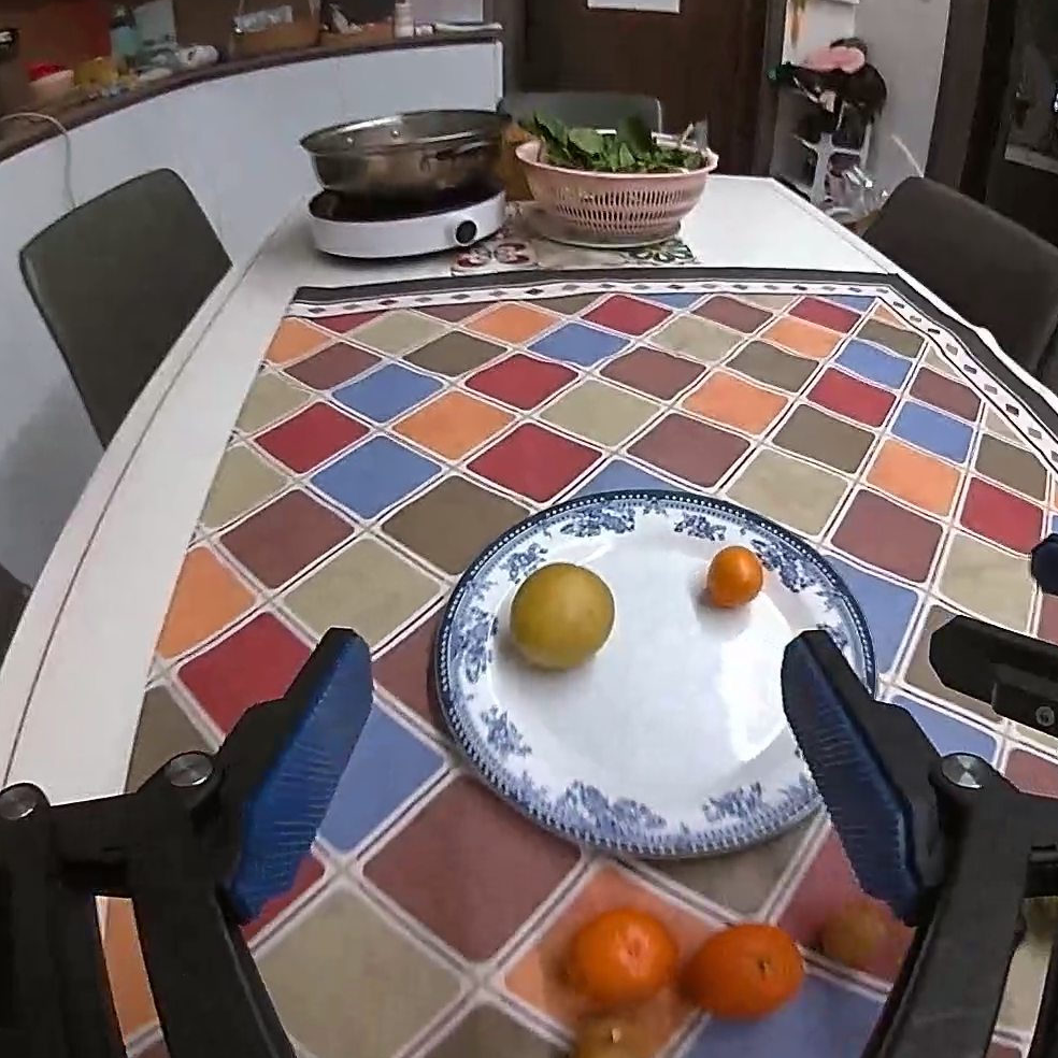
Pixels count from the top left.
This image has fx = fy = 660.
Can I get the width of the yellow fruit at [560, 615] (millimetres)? The yellow fruit at [560, 615]: about 48 millimetres.
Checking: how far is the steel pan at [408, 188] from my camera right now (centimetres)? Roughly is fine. I'd estimate 68 centimetres.
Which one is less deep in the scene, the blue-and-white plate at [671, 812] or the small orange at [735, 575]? The blue-and-white plate.
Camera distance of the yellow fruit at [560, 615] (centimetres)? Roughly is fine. It's 29 centimetres away.
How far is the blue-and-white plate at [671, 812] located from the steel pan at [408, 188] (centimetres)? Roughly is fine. About 67 centimetres, straight-line.
